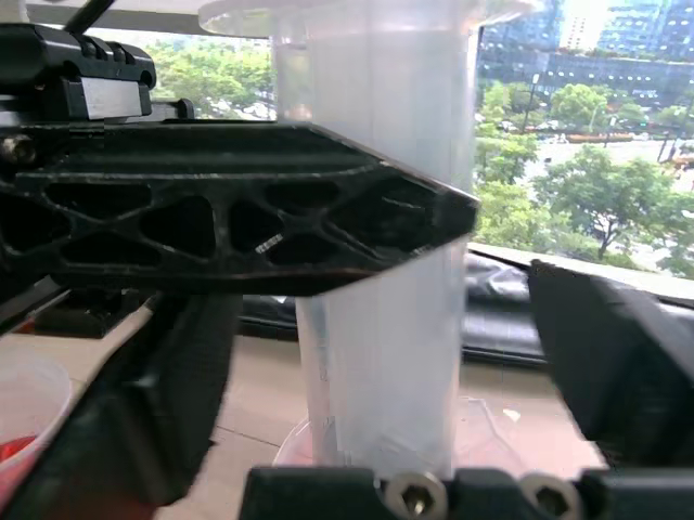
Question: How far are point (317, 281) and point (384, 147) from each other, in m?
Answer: About 0.023 meters.

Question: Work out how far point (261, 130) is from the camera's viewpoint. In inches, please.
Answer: About 2.8 inches.

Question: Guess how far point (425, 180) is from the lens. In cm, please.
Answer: About 6.9 centimeters.

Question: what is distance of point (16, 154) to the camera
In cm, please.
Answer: About 6.9 centimeters.

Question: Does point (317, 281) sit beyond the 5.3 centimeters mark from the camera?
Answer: Yep.

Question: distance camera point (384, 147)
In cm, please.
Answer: About 6.3 centimeters.

